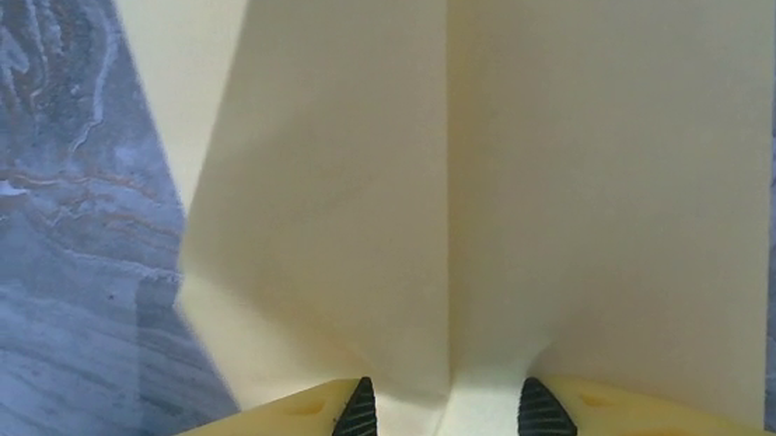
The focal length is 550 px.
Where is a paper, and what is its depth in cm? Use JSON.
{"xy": [598, 212], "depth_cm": 7.8}
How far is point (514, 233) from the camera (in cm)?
8.4
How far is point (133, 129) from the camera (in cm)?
10.2
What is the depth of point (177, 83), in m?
0.095
